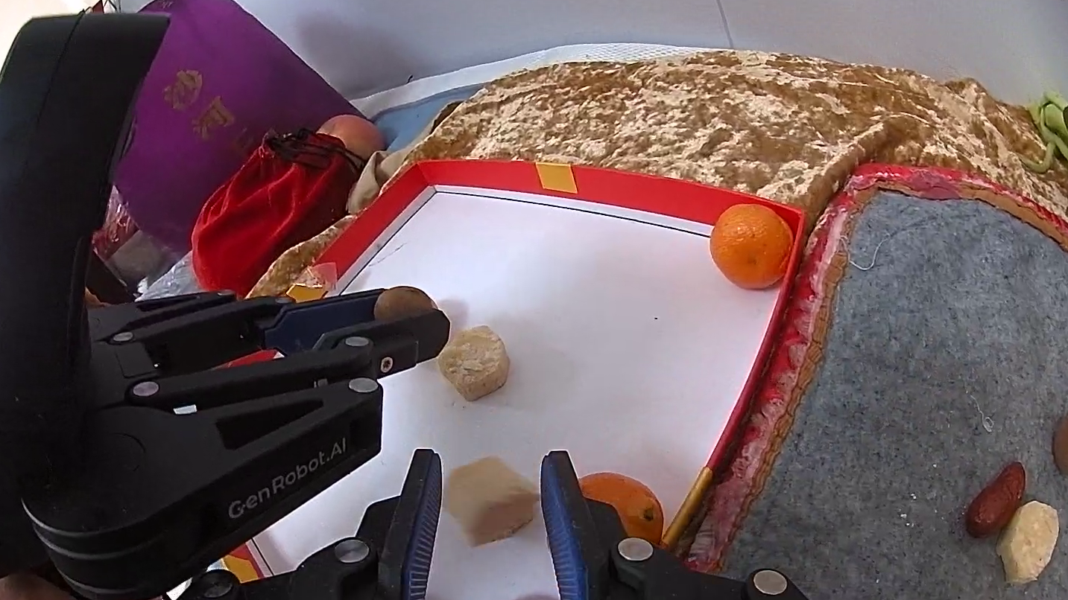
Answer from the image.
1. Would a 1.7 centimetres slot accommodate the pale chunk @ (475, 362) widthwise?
no
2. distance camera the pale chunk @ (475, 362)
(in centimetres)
around 19.1 centimetres
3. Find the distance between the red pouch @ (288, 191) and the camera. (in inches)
around 12.7 inches
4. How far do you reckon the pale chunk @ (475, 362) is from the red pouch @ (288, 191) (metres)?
around 0.238 metres
